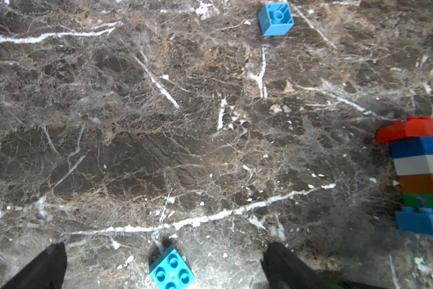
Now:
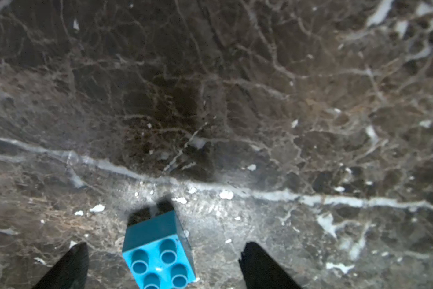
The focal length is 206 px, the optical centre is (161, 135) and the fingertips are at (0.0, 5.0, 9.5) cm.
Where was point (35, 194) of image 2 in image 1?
[92, 263]
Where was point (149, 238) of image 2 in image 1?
[162, 259]
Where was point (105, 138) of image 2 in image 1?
[126, 213]
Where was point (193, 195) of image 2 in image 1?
[179, 230]
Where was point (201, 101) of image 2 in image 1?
[166, 179]
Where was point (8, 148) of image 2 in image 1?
[77, 237]
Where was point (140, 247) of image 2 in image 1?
[158, 265]
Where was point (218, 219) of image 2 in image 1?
[197, 241]
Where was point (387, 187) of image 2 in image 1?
[271, 190]
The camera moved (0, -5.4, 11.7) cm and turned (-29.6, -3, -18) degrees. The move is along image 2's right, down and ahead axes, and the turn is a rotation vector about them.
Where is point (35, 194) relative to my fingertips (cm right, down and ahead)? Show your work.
In image 1: (92, 263)
Lens distortion: small, but non-square pixels can throw off triangulation
Depth by eye ≈ 12.0 cm
Right of the camera ≈ -7.4 cm
Down from the camera ≈ 3.2 cm
From the fingertips = (right, down, depth) - fingertips = (-7.4, 3.2, 12.0) - (0.0, 5.0, 9.5) = (-7.4, -1.8, 2.5) cm
If I closed now, would that point be between the fingertips? no
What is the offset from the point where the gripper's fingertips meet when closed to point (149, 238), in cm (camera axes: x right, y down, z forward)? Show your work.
In image 1: (162, 259)
Lens distortion: small
With the camera's turn undone = (162, 259) rotated by (29.6, 3, 18) degrees = (154, 138)
Disparity in y = 138 - 238 = -100 px
Pixels from centre = 138 - 135 = 3 px
Depth = (focal length * move down - pixels from centre * move ahead) / disparity = (206 * (-5.4) - 3 * 11.7) / (-100) = (-1112.4 - 35.1) / (-100) = -1147.5 / (-100) = 11.5 cm
Right of the camera ≈ -0.7 cm
Down from the camera ≈ 5.4 cm
From the fingertips = (right, down, depth) - fingertips = (-0.7, 5.4, 11.5) - (0.0, 5.0, 9.5) = (-0.7, 0.4, 2.0) cm
If I closed now, would that point be between the fingertips? no
